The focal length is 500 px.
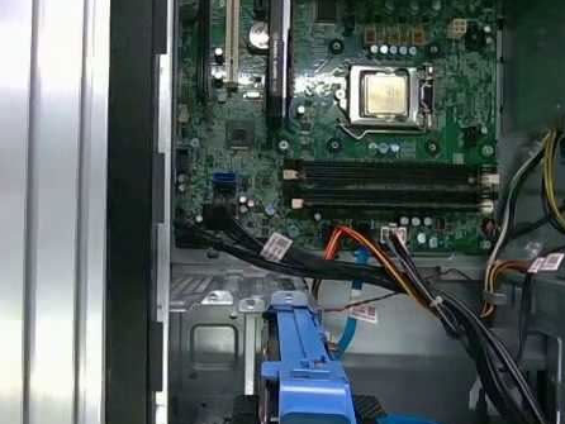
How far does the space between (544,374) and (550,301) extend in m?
0.108

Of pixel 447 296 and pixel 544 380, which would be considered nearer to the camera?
pixel 447 296

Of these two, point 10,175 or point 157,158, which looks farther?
point 10,175

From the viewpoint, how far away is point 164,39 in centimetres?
22.7

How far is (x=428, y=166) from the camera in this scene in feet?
1.253

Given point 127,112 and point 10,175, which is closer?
point 127,112

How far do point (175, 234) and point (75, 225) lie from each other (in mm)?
90

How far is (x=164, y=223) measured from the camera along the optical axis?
8.88 inches

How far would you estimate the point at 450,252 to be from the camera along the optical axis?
391 millimetres

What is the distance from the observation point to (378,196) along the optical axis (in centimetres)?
37.7

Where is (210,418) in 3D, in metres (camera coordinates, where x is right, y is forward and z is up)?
(-0.055, 0.379, -0.159)

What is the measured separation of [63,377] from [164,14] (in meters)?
0.297

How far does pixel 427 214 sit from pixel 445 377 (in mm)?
136

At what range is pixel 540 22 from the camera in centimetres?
35.2

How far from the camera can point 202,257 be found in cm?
38.3

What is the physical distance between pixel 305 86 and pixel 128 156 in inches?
7.79

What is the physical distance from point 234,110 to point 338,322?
0.566 ft

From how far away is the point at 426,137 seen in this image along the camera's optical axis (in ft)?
1.273

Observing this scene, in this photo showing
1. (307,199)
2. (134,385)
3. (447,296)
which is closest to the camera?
(134,385)

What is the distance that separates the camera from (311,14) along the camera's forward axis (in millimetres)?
385

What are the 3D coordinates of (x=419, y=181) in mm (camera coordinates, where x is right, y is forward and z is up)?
(103, 381, 23)

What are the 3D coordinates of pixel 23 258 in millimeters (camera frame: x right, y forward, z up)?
(-204, 388, -37)

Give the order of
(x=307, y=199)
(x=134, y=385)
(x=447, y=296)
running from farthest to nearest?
(x=307, y=199) → (x=447, y=296) → (x=134, y=385)
